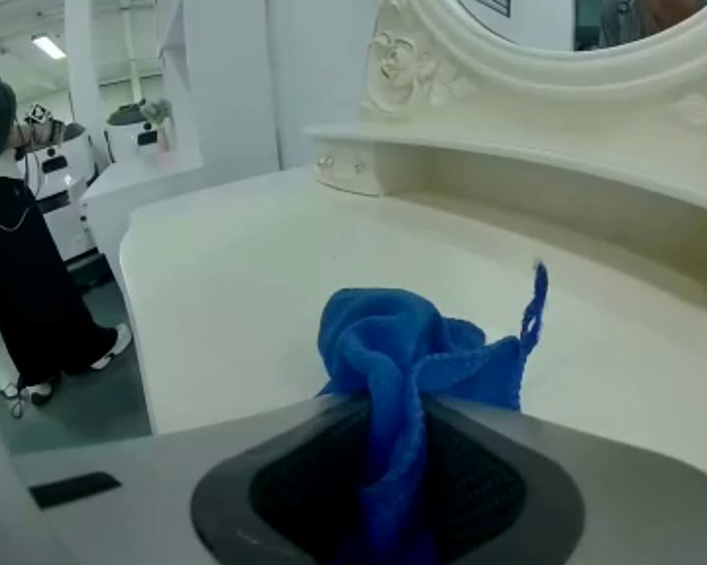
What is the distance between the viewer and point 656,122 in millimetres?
169

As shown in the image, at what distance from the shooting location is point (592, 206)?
248mm

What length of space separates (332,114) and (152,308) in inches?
24.09

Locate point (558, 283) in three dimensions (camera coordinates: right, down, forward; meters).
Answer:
(0.159, 0.004, 0.198)

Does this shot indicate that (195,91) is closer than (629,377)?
No

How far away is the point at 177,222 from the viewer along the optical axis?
391 mm

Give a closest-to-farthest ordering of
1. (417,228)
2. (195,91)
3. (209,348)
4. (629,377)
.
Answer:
(629,377)
(209,348)
(417,228)
(195,91)

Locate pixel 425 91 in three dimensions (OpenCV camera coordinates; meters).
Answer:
(0.100, -0.282, 0.372)

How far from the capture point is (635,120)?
18.5 cm

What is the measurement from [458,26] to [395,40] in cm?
12.2

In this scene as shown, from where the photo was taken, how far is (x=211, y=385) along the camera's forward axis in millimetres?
156

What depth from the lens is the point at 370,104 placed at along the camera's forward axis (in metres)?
0.46

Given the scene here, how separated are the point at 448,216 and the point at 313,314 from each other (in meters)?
0.20

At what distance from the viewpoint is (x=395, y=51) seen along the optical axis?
0.37m

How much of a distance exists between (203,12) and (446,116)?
802 mm

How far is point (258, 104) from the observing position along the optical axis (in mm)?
819

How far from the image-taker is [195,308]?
0.22 meters

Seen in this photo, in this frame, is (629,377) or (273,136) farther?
(273,136)

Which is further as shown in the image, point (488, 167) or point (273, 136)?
point (273, 136)

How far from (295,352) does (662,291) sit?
28.1 centimetres

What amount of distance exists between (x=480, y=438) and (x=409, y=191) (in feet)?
1.25

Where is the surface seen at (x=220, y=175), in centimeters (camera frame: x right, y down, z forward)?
(-42.3, -32.5, 86.7)

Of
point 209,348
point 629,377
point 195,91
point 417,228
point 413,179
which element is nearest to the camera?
point 629,377
